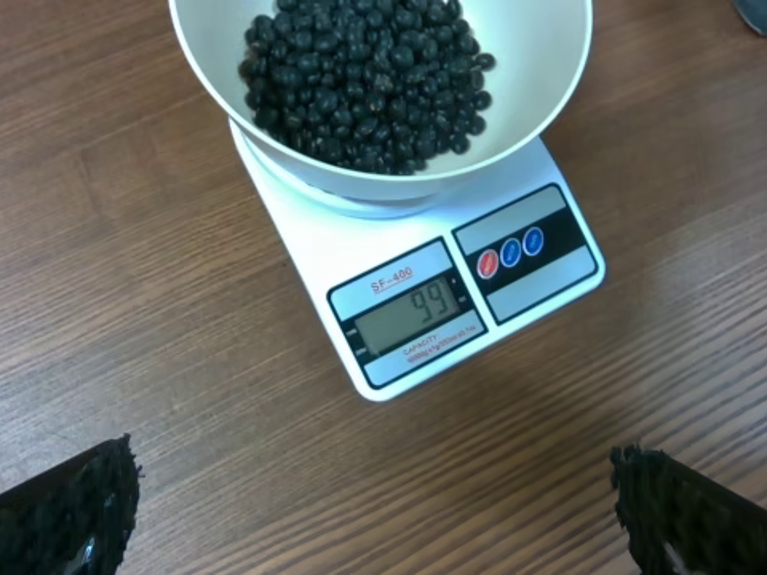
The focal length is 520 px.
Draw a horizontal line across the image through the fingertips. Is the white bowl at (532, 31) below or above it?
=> above
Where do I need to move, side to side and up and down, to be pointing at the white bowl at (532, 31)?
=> right 2.7 inches, up 2.9 inches
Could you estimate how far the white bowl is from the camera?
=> 9.5 inches
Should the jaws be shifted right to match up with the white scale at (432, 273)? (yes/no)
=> yes
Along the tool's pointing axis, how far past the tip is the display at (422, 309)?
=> 6.4 inches
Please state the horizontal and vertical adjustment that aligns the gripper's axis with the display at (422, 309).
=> right 0.7 inches, down 2.1 inches
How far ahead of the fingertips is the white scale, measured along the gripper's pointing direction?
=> 6.7 inches
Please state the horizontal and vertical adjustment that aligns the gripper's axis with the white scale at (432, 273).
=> right 0.9 inches, down 1.5 inches
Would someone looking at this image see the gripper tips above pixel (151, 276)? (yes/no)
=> no
